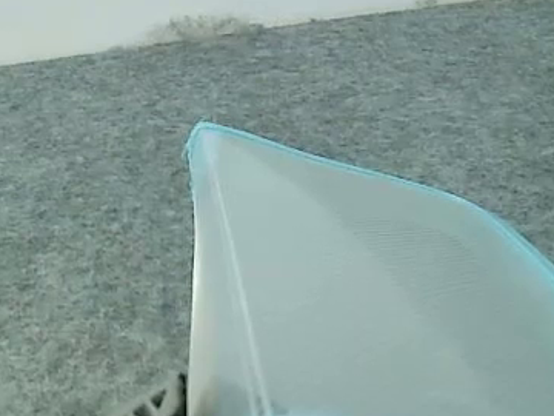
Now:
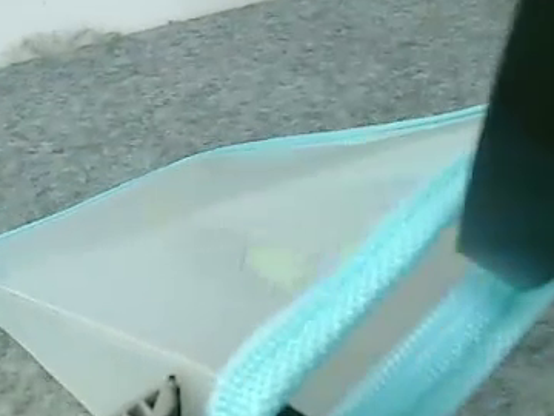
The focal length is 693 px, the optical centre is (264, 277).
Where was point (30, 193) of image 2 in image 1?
[165, 171]
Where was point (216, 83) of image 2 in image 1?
[354, 87]
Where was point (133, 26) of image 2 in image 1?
[276, 20]
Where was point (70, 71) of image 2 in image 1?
[211, 57]
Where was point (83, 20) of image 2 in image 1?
[229, 9]
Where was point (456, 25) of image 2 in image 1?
out of view
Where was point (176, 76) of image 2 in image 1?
[315, 74]
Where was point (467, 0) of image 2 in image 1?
out of view
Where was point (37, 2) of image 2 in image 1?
out of view
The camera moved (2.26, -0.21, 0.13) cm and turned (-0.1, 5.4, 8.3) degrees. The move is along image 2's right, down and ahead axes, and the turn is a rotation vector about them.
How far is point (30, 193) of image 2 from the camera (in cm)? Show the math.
Same point in image 1: (165, 171)
Lens distortion: small
Corrected for the turn = (165, 171) rotated by (0.1, -5.4, -8.3) degrees = (83, 188)
Shift in x = 83 - 30 = 53 px
Pixels from centre = 83 - 264 = -181 px
Depth = (focal length * move right - pixels from centre * move ahead) / shift = (693 * 2.26 - (-181) * 0.13) / 53 = (1566.18 - (-23.53)) / 53 = 1589.71 / 53 = 30.0 cm
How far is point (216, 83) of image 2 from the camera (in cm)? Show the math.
Same point in image 1: (354, 87)
Lens distortion: small
Corrected for the turn = (354, 87) rotated by (0.1, -5.4, -8.3) degrees = (260, 81)
Shift in x = 260 - 216 = 44 px
Pixels from centre = 260 - 264 = -4 px
Depth = (focal length * move right - pixels from centre * move ahead) / shift = (693 * 2.26 - (-4) * 0.13) / 44 = (1566.18 - (-0.52)) / 44 = 1566.7 / 44 = 35.6 cm
